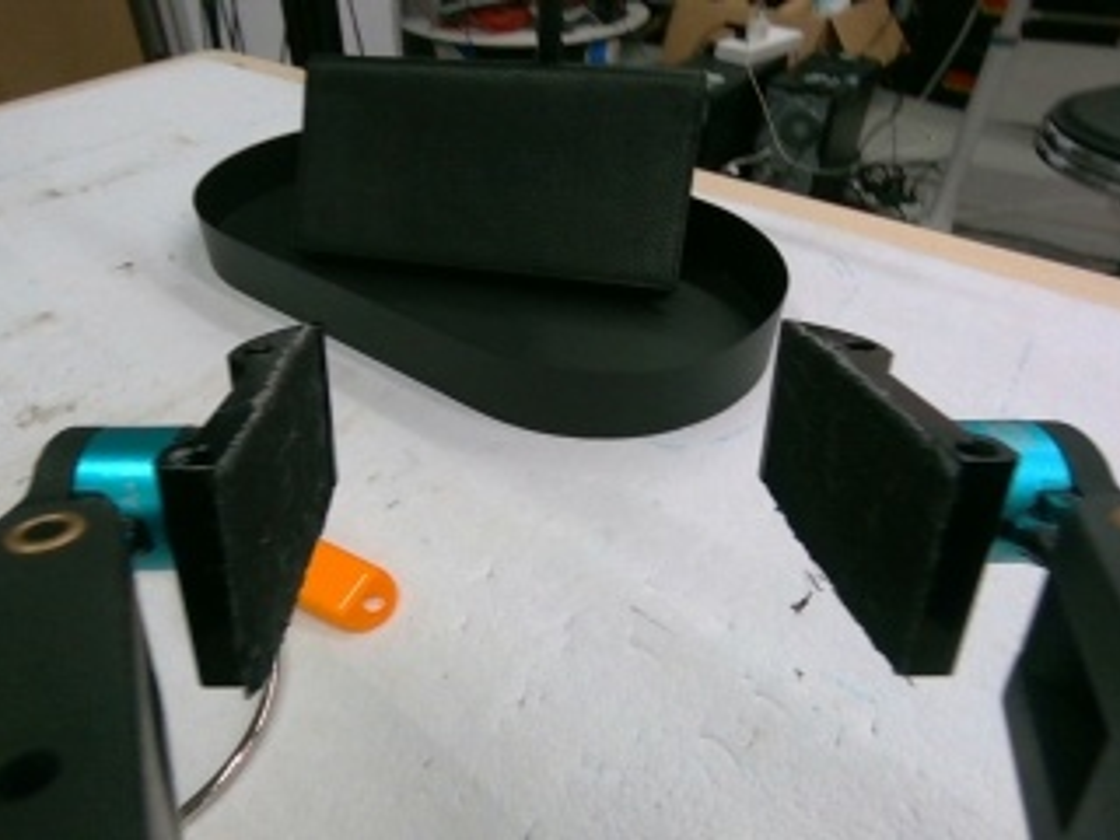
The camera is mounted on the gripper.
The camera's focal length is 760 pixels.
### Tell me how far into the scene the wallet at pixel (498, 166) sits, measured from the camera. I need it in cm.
34.1 centimeters

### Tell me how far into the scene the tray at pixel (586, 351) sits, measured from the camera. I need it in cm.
31.3 centimeters

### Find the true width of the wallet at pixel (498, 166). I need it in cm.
9.1 centimeters

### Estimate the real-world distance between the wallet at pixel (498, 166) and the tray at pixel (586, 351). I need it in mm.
97 millimeters

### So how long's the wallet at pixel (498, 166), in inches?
7.1 inches

